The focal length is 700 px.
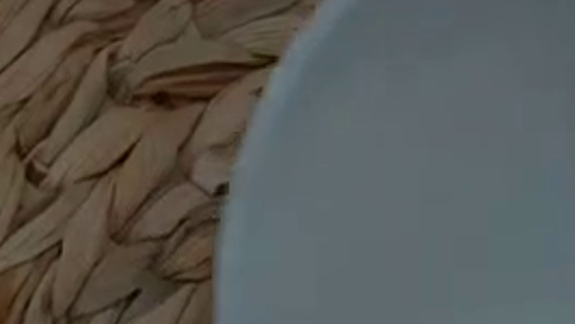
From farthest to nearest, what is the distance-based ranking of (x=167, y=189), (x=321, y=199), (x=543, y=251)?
(x=167, y=189) > (x=543, y=251) > (x=321, y=199)

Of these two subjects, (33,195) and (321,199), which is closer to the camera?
(321,199)

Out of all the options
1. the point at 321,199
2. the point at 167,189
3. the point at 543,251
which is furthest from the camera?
the point at 167,189

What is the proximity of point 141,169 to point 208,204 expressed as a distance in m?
0.018

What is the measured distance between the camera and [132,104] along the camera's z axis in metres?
0.171

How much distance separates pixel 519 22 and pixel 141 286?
0.094 meters

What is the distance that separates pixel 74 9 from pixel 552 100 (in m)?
0.110

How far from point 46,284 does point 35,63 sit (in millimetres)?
54

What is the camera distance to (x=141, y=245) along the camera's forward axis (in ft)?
0.531

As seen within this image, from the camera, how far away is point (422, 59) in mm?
128

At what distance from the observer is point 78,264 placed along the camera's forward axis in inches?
6.13

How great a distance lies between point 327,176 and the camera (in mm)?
121

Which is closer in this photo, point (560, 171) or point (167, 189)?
point (560, 171)

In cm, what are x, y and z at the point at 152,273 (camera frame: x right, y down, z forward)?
(-3.2, 2.6, 16.1)

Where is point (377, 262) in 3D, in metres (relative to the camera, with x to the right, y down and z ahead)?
(0.016, 0.018, 0.128)

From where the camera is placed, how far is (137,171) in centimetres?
16.7

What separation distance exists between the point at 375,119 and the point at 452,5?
23mm

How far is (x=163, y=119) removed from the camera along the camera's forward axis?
172mm

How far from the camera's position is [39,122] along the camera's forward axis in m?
0.163

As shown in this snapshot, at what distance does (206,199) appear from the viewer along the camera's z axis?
170 mm

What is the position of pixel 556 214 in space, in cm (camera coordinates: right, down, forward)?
(5.2, 1.1, 14.5)
